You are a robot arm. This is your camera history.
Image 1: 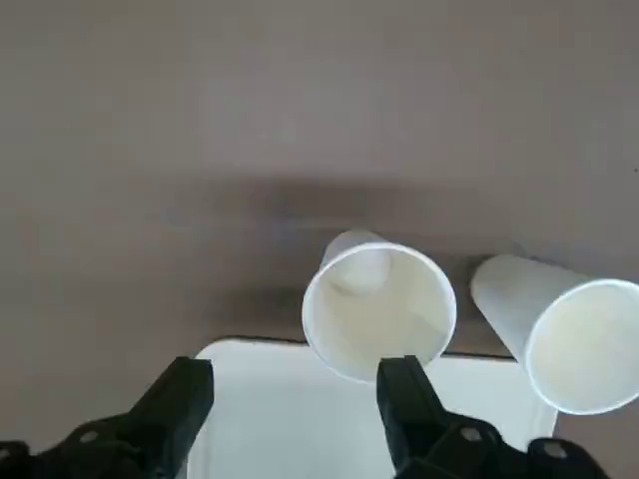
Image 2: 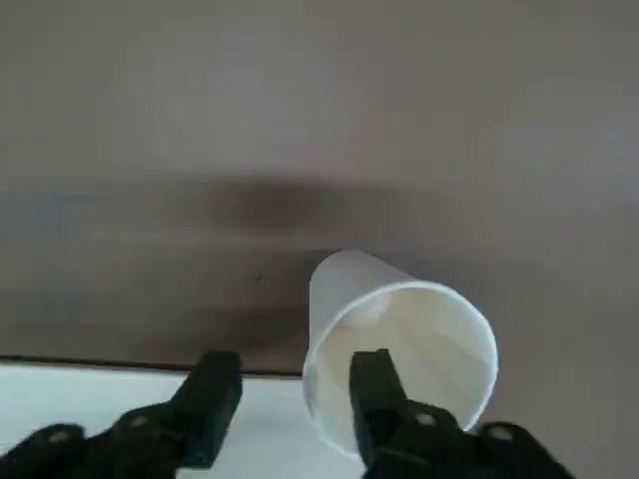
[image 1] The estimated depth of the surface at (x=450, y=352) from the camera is 13 inches.
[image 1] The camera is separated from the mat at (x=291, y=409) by 13 inches.
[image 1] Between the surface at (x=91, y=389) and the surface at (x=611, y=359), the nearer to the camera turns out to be the surface at (x=611, y=359).
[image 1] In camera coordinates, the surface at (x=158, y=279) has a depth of 12 inches.
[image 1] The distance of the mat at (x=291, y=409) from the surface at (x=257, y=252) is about 5 inches.
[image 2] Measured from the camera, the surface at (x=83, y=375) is 9 inches away.
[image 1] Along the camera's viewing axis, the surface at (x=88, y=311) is 12 inches out.
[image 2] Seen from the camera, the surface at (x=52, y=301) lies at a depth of 9 inches.
